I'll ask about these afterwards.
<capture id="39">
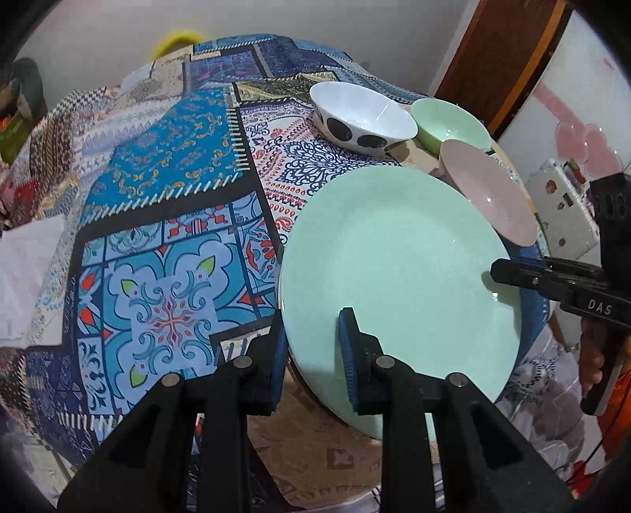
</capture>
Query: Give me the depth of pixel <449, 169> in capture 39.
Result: approximately 246 mm
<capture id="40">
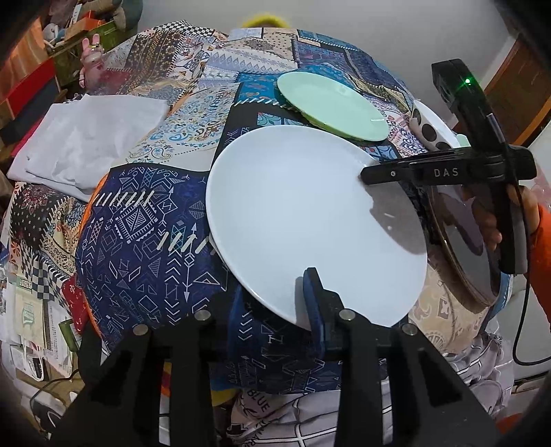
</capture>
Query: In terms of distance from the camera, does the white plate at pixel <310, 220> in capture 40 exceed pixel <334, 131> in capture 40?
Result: no
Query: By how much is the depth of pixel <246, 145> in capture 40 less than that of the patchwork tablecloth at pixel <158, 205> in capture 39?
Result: 39 mm
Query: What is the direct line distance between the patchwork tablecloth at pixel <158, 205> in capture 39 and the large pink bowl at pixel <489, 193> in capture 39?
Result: approximately 397 mm
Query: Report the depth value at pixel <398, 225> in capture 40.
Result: approximately 175 mm
